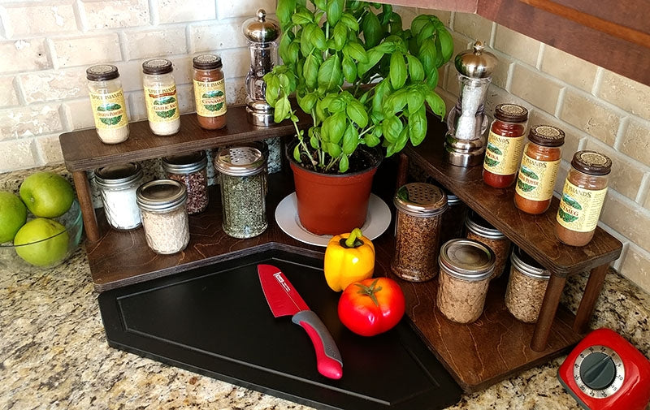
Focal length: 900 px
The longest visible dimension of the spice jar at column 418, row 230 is 0.13 m.
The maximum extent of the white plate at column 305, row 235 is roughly 0.17 m.
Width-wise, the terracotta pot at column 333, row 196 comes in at 0.14 m.
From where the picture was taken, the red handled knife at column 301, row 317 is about 1.16 m away.
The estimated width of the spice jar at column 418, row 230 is 0.06 m.
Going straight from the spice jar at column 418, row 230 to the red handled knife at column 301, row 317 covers 0.20 m.
